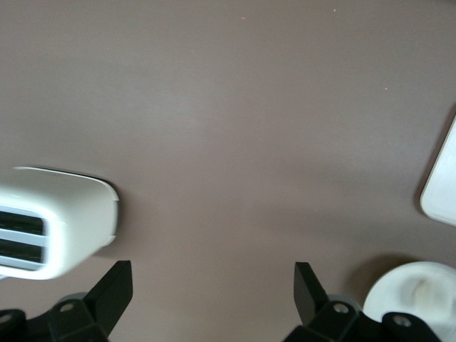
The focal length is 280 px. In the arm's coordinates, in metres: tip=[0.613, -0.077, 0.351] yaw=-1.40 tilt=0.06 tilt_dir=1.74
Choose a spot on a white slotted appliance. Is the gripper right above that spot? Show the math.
White slotted appliance: at (57, 221)
Where the gripper would land: (236, 190)
Offset right in the picture ≈ -0.240 m
Offset up in the picture ≈ -0.016 m
Picture right, in the arm's axes = (cos(yaw), sin(yaw)) = (cos(-1.40), sin(-1.40)) = (0.170, -0.985)
Picture up, in the arm's axes = (-sin(yaw), cos(yaw)) = (0.985, 0.170)
Move = offset right × picture right + offset up × picture up = -0.240 × (0.170, -0.985) + (-0.016) × (0.985, 0.170) = (-0.057, 0.234) m
New position = tip + move = (0.613, -0.077) + (-0.057, 0.234) = (0.556, 0.157) m
Distance to move = √((-0.057)² + 0.234²) = 0.241 m
Lined up (within 0.02 m)? 0.241 ≥ 0.02, so no
